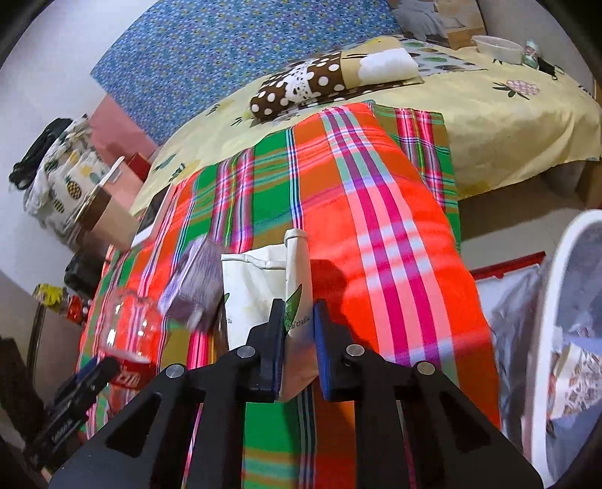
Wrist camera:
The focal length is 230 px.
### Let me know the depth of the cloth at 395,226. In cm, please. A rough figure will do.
About 15 cm from the camera.

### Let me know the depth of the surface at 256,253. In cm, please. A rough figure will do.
About 14 cm from the camera.

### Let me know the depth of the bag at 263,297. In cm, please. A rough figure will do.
About 13 cm from the camera.

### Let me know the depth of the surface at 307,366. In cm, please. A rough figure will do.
About 11 cm from the camera.

